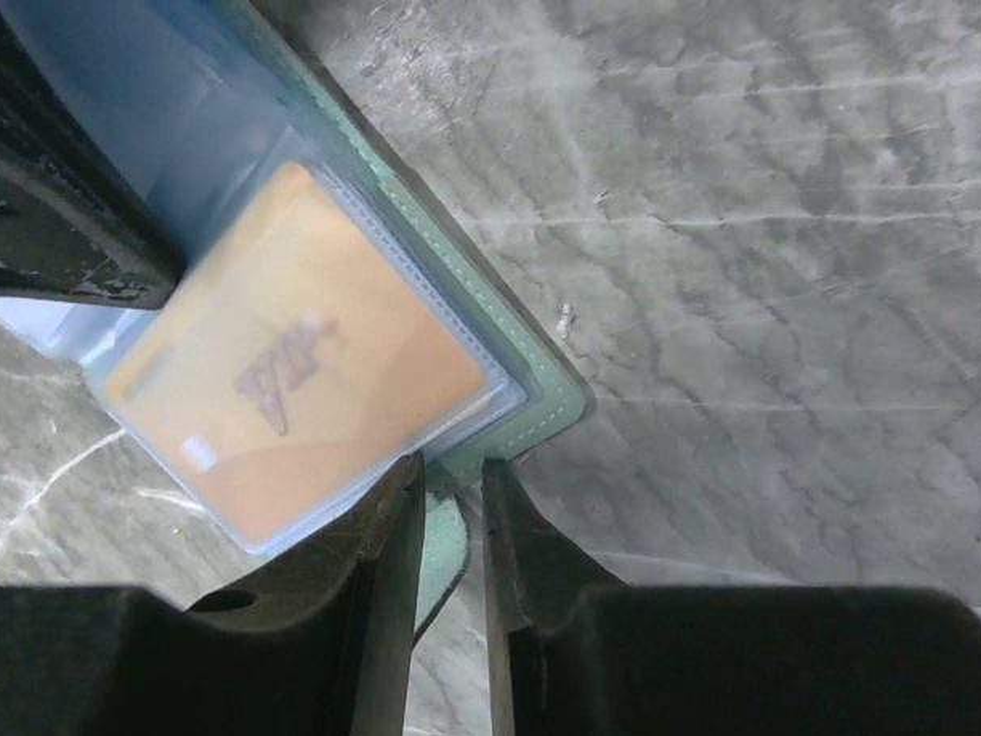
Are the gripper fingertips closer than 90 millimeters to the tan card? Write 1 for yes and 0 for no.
1
